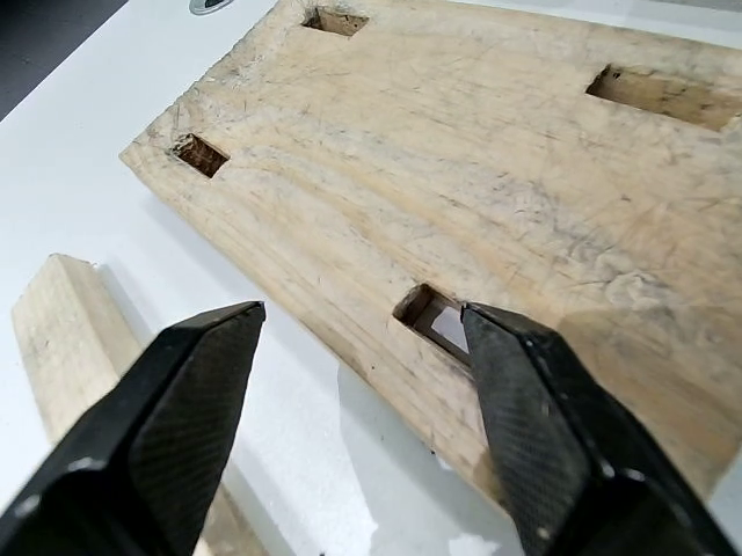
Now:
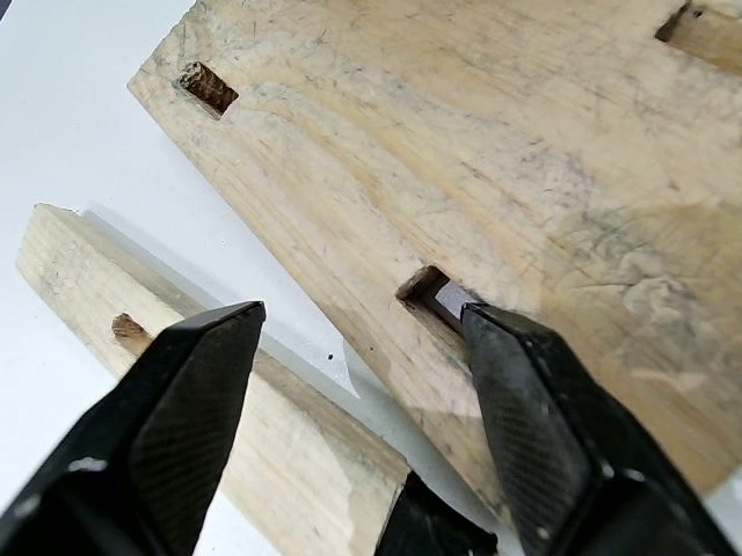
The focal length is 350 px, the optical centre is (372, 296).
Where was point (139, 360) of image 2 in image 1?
on the gripper
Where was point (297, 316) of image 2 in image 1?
[304, 484]
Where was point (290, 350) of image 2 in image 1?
[286, 525]
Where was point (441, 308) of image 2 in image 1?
moved
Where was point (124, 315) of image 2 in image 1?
hidden
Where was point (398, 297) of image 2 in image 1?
moved
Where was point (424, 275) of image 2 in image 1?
moved
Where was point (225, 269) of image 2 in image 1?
hidden
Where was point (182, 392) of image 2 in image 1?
on the gripper
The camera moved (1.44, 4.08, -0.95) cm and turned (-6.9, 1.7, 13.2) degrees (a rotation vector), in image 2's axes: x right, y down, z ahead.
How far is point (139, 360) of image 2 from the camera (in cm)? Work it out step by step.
Same point in image 1: it moves with the camera, so can't triangulate
Depth ≈ 6.4 cm
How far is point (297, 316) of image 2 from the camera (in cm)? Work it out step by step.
Same point in image 1: (304, 484)
Lens distortion: small
Without the rotation = (304, 484) rotated by (6.9, -1.7, -13.2) degrees = (335, 445)
Parallax in y = 445 - 316 = 129 px
Pixels from centre = 445 - 296 = 149 px
Depth = (focal length * move down - pixels from centre * move ahead) / parallax = (350 * 4.08 - 149 * (-0.95)) / 129 = (1428 - (-141.55)) / 129 = 1569.55 / 129 = 12.2 cm
